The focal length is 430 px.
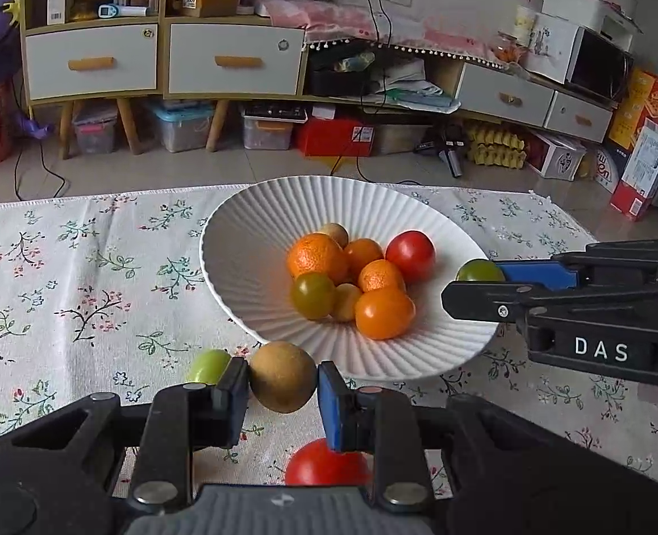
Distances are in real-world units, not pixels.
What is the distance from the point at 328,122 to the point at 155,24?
57.3cm

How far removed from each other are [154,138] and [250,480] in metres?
1.182

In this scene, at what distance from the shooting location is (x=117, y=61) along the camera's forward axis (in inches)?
34.83

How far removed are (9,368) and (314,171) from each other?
105.6cm

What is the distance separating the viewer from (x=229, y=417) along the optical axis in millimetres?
102

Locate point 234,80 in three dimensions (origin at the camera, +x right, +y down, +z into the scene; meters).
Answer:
(-0.244, -0.504, 1.040)

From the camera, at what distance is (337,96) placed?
1.160 metres

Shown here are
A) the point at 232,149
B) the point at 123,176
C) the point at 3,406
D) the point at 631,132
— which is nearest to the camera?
the point at 3,406

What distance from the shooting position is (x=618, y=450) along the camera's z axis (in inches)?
9.36

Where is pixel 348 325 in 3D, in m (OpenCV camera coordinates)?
(0.013, 0.037, 0.274)

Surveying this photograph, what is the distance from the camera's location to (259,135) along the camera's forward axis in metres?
1.203

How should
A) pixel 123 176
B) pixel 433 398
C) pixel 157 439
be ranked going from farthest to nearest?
pixel 123 176, pixel 433 398, pixel 157 439

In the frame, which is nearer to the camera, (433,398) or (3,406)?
(3,406)

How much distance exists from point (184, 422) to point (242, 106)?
3.899 feet

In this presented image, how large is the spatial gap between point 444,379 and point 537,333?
0.148 metres

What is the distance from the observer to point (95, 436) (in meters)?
0.070

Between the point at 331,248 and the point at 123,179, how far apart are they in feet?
3.007

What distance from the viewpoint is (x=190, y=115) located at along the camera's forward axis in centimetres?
109.6

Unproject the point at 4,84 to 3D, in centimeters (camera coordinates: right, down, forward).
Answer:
(-92.3, -54.4, 87.8)

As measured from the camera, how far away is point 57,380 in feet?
0.673

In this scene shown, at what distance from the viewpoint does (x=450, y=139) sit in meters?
1.335

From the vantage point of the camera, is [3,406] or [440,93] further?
[440,93]

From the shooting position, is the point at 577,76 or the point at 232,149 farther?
the point at 577,76
